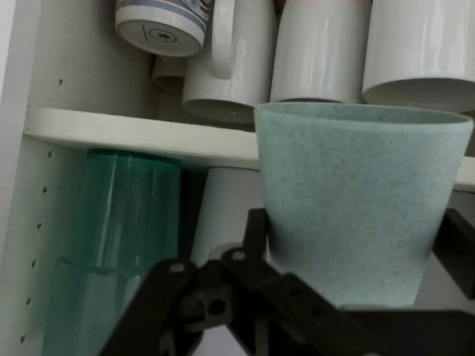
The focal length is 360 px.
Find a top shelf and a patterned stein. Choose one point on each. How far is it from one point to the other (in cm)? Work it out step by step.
Top shelf: pixel (137, 138), depth: about 22.0 cm
Patterned stein: pixel (161, 30), depth: about 28.6 cm
Offset across the image: about 9.3 cm
Depth offset = 28.6 - 22.0 = 6.6 cm
Straight-line distance = sqrt(offset across the image^2 + depth offset^2) = sqrt(9.3^2 + 6.6^2) = 11.4 cm
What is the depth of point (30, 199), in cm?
22.9
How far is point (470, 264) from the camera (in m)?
0.132
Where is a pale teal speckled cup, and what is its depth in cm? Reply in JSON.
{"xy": [361, 168], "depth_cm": 11.9}
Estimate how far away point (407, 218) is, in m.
0.128
